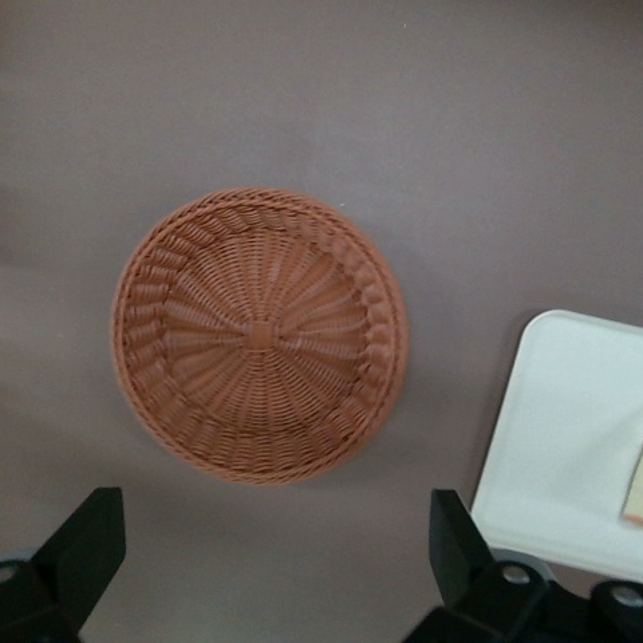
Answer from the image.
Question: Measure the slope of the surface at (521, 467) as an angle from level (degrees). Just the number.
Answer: 0

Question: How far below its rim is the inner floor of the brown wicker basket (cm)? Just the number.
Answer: 4.7

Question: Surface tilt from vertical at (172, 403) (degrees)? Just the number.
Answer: 35

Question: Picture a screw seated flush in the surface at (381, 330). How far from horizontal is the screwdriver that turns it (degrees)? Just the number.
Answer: 32

